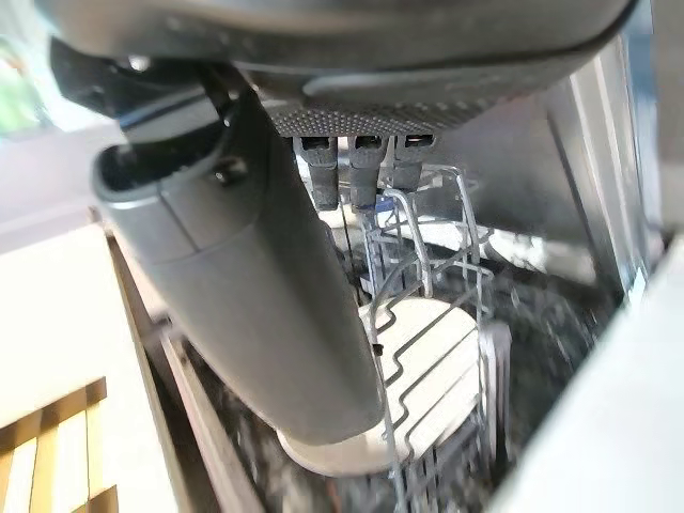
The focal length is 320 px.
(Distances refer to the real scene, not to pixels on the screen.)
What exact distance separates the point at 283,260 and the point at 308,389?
0.038 meters

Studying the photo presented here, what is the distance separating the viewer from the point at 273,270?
2.41 inches

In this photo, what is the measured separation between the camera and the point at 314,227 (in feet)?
0.227

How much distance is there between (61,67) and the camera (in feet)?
0.148

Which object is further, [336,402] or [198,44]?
[336,402]

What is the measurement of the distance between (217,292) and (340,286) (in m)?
0.029

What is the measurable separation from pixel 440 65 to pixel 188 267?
0.054 metres

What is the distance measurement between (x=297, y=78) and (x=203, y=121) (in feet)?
0.056

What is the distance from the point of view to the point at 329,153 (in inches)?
5.14

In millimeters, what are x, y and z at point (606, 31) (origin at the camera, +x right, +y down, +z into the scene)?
(40, -35, 48)

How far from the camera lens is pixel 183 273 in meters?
0.056

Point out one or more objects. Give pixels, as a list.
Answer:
- pale plate [421,374]
- wire tines [428,277]

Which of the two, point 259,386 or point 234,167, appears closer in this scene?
point 234,167

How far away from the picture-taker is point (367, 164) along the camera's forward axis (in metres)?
0.148

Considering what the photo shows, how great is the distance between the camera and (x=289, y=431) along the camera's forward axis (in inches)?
3.67

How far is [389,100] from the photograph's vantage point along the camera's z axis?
6.3cm

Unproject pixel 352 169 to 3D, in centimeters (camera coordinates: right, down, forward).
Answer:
(0.5, -4.6, 15.2)
